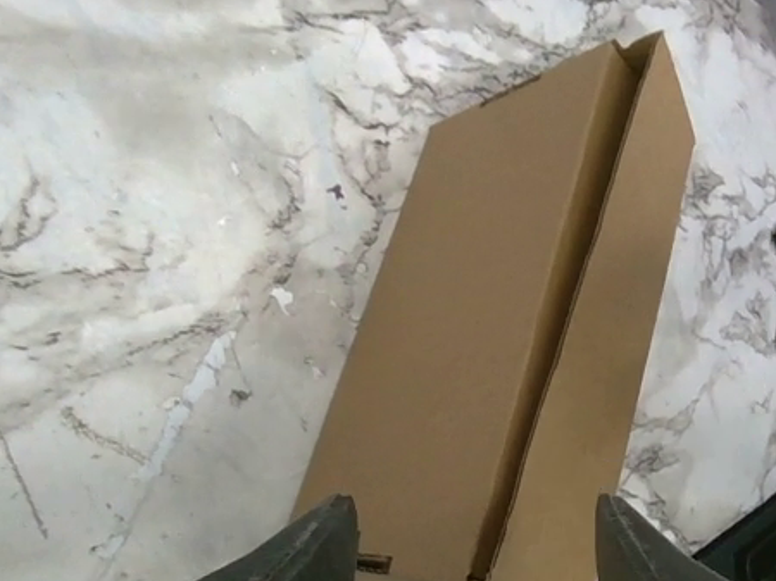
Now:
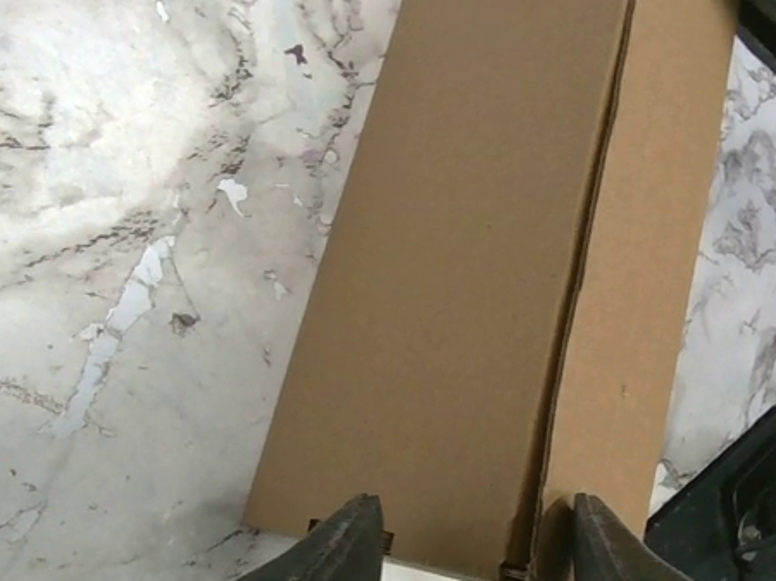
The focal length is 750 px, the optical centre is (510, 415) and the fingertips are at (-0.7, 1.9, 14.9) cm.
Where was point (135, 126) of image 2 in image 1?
[210, 252]
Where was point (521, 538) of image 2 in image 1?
[484, 555]
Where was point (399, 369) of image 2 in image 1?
[400, 432]
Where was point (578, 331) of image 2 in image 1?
[549, 402]
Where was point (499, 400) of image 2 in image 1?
[468, 454]
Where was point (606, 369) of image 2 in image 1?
[570, 432]
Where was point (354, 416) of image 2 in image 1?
[365, 469]
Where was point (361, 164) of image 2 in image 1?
[384, 273]
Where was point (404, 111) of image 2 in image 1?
[417, 232]
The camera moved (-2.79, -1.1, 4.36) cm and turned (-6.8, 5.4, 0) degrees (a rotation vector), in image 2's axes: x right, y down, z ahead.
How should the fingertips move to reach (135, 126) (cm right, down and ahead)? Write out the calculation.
Same point in image 1: (210, 252)
Lens distortion: small, but the point shifts too little to triangulate reliably
Depth ≈ 17.5 cm
Right of the camera ≈ -8.9 cm
Down from the camera ≈ -6.8 cm
From the fingertips = (right, down, depth) − fingertips = (-8.9, -6.8, 17.5) − (-0.7, 1.9, 14.9) = (-8.2, -8.7, 2.6) cm
Would closing now pinch that exact spot? no
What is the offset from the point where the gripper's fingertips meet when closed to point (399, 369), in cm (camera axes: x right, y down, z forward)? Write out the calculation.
Same point in image 1: (400, 432)
Lens distortion: small
With the camera's turn undone = (400, 432) rotated by (6.8, -5.4, 0) degrees = (326, 342)
Parallax in x = 326 − 399 = -73 px
Pixels from centre = 326 − 510 = -184 px
Depth = (focal length × move right − pixels from centre × move ahead) / parallax = (750 × (-2.79) − (-184) × 4.36) / (-73) = (-2092.5 − (-802.24)) / (-73) = -1290.26 / (-73) = 17.7 cm
Right of the camera = (x − centre x) × depth / focal length = (399 − 510) × 17.7 / 750 = -2.6 cm
Down from the camera = (y − centre y) × depth / focal length = (369 − 415) × 17.7 / 750 = -1.1 cm
From the fingertips = (right, down, depth) − fingertips = (-2.6, -1.1, 17.7) − (-0.7, 1.9, 14.9) = (-1.9, -3.0, 2.8) cm
Would closing now pinch that exact spot? no
